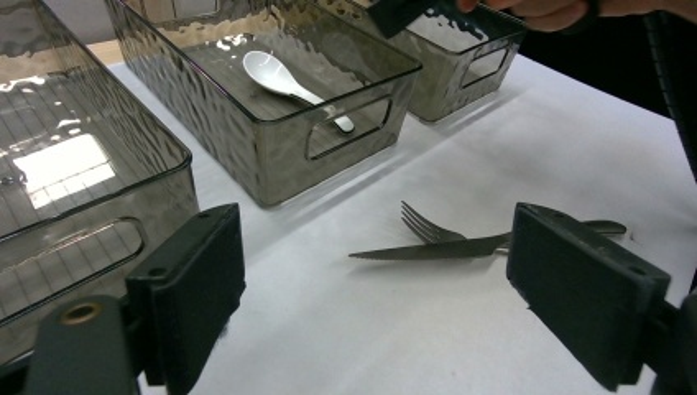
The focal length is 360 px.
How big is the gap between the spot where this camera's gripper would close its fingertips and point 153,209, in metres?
0.121

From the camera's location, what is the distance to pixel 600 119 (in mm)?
424

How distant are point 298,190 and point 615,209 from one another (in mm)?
277

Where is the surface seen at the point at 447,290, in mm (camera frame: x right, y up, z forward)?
(66, -61, 231)

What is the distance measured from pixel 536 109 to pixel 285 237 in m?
0.345

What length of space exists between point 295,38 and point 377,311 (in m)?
0.304

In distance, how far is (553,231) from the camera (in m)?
0.080

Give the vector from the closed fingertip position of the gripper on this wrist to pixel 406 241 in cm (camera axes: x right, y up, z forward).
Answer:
(3.2, -2.5, 14.2)

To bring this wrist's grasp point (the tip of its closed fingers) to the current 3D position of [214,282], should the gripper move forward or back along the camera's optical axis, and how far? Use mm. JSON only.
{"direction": "back", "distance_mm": 35}

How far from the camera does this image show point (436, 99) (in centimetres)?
34.3

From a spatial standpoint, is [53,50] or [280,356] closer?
[280,356]

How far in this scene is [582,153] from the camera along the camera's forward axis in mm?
366

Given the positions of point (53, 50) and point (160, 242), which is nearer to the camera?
point (160, 242)

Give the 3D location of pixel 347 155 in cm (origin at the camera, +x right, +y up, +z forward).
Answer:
(0.1, 3.3, 28.3)

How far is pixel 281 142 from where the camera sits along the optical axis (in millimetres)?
220

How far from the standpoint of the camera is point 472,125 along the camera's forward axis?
0.373 metres

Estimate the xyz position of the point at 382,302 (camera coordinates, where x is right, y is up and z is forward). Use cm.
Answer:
(2.2, -6.5, 21.9)

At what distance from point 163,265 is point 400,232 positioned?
0.682 ft

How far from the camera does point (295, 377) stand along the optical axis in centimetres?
18.2

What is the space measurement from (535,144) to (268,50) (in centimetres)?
31.6

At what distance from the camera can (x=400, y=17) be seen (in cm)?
20.1

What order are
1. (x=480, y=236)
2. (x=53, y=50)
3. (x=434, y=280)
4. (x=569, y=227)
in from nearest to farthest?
(x=569, y=227)
(x=434, y=280)
(x=480, y=236)
(x=53, y=50)

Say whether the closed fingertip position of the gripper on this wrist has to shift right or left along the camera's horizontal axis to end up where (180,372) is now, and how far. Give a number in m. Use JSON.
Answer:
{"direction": "left", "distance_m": 0.042}

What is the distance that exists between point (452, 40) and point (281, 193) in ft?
1.098

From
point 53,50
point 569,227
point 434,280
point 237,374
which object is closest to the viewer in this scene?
point 569,227

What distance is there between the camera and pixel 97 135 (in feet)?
0.922

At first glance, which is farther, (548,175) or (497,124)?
(497,124)
